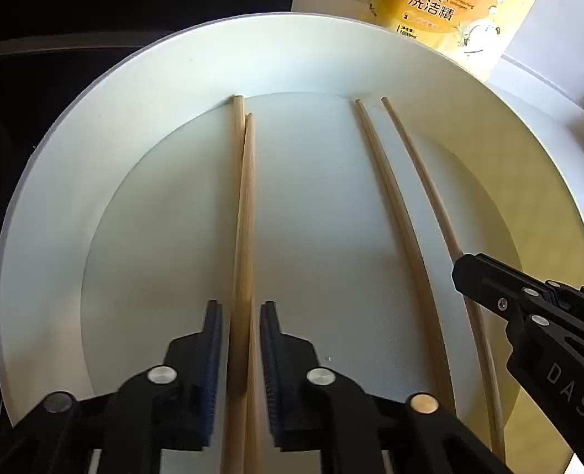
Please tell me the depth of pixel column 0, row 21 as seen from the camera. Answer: 7.6 inches
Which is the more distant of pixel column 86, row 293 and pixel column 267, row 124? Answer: pixel column 267, row 124
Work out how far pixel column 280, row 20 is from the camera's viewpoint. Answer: 6.3 inches
